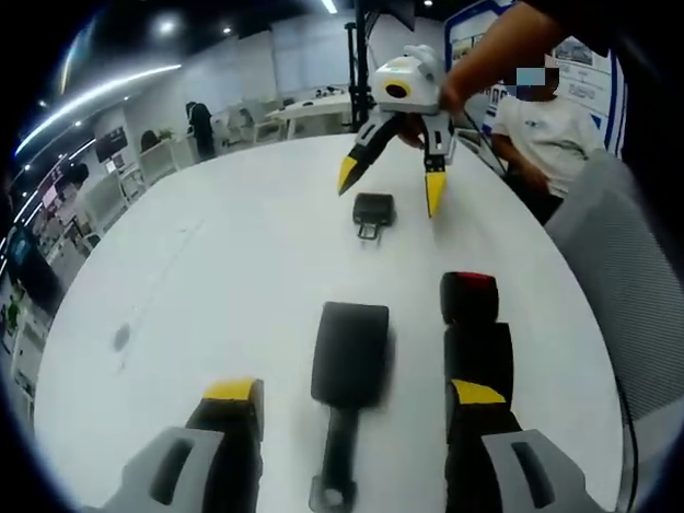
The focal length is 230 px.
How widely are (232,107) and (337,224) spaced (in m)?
4.178

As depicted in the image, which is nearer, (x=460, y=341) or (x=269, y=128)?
(x=460, y=341)

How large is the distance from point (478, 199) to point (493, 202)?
0.026 metres

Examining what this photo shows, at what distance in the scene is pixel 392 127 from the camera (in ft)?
0.849

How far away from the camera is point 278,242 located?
0.281 metres

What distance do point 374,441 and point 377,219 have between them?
22.7 centimetres

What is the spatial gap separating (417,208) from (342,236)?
0.118 meters

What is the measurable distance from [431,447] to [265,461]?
0.376ft

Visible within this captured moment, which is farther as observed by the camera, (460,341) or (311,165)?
(311,165)

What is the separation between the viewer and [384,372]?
0.153 m

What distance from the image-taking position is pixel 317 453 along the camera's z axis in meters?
0.111

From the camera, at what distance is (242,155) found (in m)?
0.666

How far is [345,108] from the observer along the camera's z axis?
4.914ft

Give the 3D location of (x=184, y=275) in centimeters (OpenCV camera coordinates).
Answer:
(-21.2, 2.1, 25.9)

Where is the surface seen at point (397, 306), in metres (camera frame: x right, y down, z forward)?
(0.049, 0.044, 0.195)

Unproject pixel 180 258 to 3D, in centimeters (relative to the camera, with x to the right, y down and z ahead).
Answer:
(-24.5, -0.1, 28.8)

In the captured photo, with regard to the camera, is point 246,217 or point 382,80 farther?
point 246,217

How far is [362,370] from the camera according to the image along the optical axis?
133mm

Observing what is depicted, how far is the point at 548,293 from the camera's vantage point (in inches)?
6.95

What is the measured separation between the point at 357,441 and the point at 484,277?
0.538ft

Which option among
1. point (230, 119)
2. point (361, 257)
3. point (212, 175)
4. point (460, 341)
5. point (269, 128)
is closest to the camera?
point (460, 341)

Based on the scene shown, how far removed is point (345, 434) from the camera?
0.387 ft

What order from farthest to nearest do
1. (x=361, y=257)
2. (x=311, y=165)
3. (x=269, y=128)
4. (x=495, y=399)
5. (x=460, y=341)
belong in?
(x=269, y=128) > (x=311, y=165) > (x=361, y=257) > (x=460, y=341) > (x=495, y=399)
